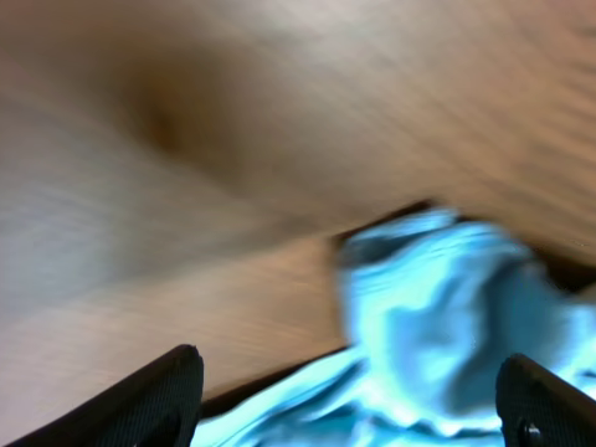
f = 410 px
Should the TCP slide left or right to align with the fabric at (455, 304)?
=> Easy: right.
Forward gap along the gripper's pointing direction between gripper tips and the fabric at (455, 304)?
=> That'd be 66 mm.
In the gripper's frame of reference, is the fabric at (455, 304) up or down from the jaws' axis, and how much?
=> Go 32 mm down.
